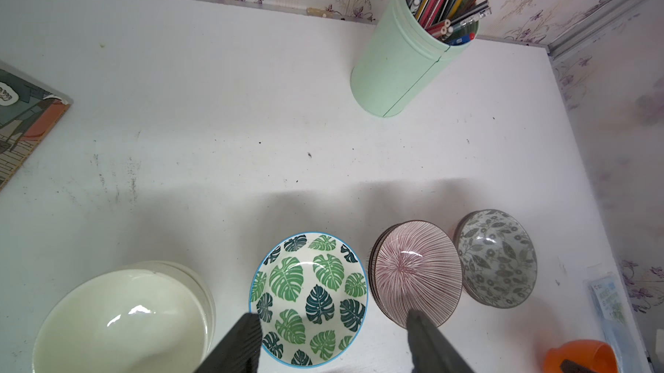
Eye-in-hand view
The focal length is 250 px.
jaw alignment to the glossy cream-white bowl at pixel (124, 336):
Left: 18.9 cm / down: 12.8 cm.
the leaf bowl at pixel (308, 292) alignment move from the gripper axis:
Left: 3.1 cm / down: 15.3 cm.
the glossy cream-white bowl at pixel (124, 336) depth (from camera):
22.2 cm.
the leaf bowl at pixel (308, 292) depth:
29.4 cm.
